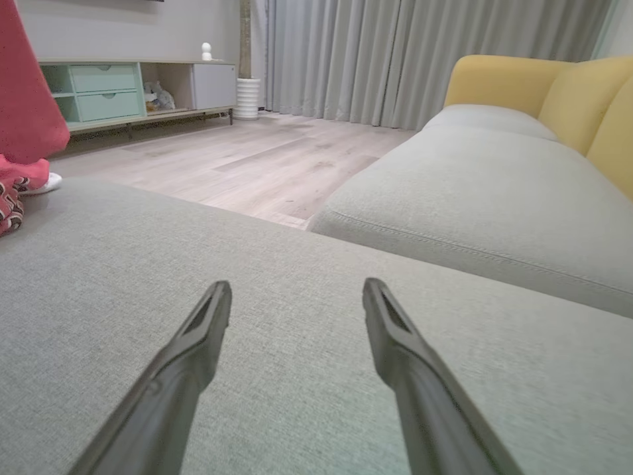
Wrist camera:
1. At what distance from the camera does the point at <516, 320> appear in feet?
0.8 ft
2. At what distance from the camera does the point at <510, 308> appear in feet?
0.9 ft
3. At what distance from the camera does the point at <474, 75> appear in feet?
7.9 ft
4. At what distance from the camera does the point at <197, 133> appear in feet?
8.5 ft
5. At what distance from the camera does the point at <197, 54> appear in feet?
9.2 ft
